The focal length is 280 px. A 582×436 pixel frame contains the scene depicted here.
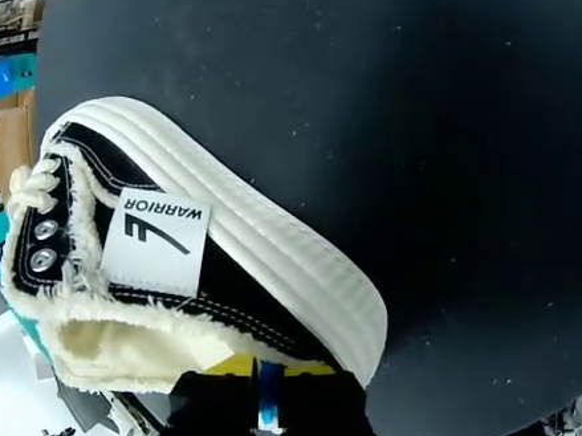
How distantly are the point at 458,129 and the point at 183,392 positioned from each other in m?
0.111

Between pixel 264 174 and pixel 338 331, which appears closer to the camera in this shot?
pixel 338 331

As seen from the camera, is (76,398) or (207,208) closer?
(207,208)

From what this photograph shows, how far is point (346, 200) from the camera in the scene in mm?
100

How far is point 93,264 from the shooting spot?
0.230 ft

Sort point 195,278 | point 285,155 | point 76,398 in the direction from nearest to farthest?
point 195,278
point 285,155
point 76,398

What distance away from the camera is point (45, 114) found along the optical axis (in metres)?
0.260

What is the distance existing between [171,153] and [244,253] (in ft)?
0.199

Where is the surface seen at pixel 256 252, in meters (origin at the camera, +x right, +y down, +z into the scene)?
(-0.012, 0.012, 0.093)

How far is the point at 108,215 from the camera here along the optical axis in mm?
89

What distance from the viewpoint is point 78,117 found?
122mm

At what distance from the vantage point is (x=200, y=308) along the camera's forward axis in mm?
74

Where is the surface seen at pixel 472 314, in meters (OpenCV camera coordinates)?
(0.071, 0.035, 0.085)

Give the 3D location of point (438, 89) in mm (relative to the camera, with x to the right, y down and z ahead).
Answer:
(46, -39, 70)

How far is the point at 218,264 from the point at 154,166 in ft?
0.178

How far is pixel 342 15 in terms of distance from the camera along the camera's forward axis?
0.074 metres

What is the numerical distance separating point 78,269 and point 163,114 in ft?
0.323

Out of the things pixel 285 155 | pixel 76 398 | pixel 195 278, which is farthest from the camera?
pixel 76 398

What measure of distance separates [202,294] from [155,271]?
0.054 ft

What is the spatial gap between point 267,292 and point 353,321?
3.2cm

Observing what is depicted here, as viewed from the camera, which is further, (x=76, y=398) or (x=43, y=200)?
(x=76, y=398)

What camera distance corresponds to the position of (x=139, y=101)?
0.138 metres

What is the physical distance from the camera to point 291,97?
3.76 inches
